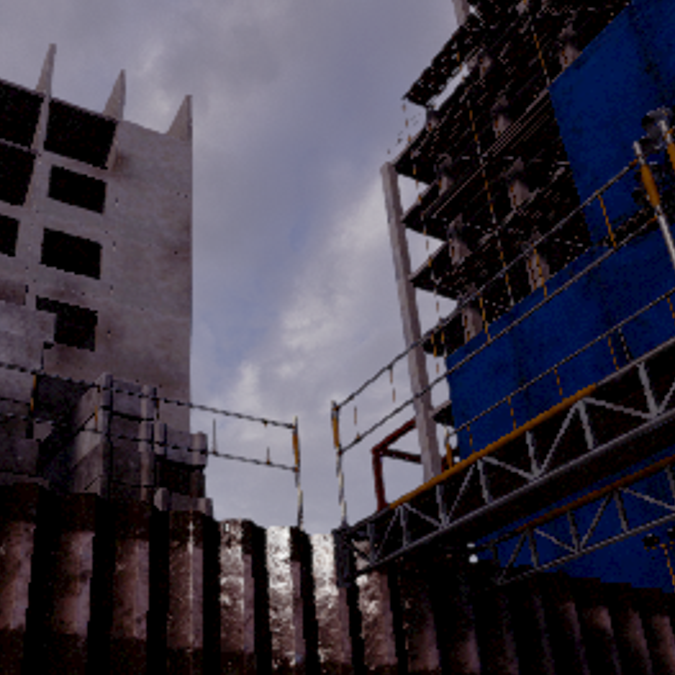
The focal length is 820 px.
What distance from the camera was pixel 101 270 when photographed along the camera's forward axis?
126 ft

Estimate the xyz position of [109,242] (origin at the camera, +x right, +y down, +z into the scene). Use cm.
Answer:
(-1127, -445, 3945)

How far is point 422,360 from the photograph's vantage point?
41140 millimetres

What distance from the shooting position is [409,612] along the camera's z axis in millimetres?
8046

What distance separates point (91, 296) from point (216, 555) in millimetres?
31947

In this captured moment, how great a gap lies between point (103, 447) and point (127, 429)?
0.47m

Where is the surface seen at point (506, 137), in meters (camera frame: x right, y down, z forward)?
(6.74, -8.11, 37.20)

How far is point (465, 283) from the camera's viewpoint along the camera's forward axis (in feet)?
127

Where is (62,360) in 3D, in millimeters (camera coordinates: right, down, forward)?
(-12079, 1089, 34540)

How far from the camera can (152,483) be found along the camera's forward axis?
764 centimetres

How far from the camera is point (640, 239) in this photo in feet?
95.0

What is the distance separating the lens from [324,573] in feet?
25.3

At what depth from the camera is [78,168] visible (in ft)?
134

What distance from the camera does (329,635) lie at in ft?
24.2
